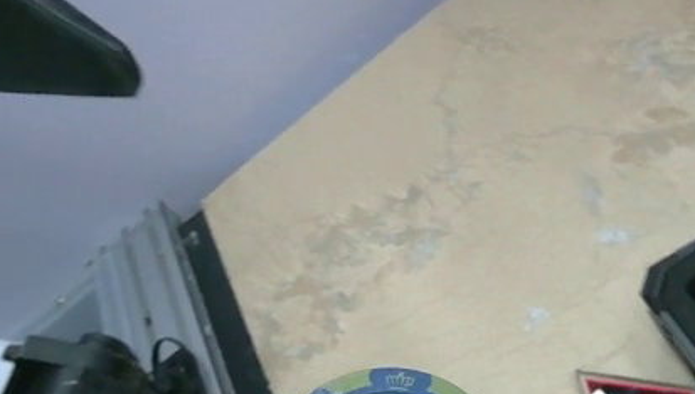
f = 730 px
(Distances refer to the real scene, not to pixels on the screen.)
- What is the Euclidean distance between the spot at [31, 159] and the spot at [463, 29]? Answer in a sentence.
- Going straight from the spot at [31, 159] to the spot at [463, 29] covers 0.400 m.
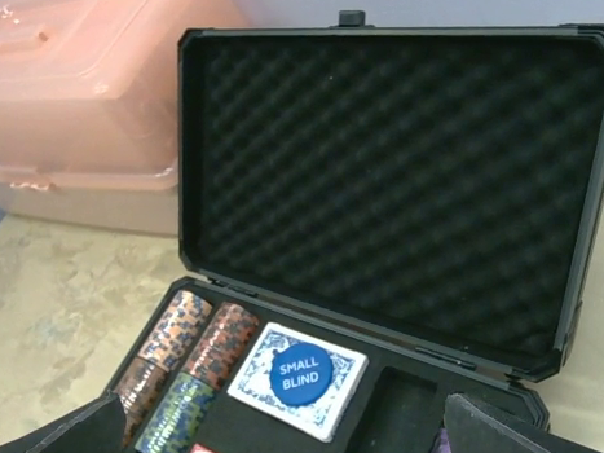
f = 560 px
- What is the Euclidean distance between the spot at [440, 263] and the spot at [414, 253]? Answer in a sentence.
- Going straight from the spot at [440, 263] to the spot at [414, 253] covers 0.020 m.
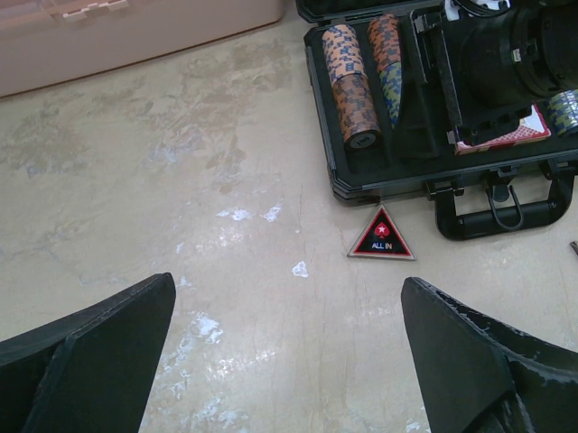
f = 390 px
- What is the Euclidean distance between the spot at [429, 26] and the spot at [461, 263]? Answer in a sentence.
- Going straight from the spot at [429, 26] to the spot at [461, 263] covers 0.237 m.
